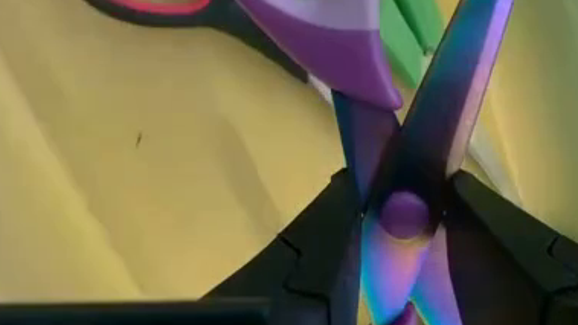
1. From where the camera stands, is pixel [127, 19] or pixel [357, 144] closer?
pixel [357, 144]
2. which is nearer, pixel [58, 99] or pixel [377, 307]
pixel [377, 307]
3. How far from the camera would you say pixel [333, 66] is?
~94 mm
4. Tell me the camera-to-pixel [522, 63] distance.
~190 mm
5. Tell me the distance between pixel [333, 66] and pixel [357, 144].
~16 mm
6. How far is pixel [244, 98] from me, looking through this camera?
~190 mm
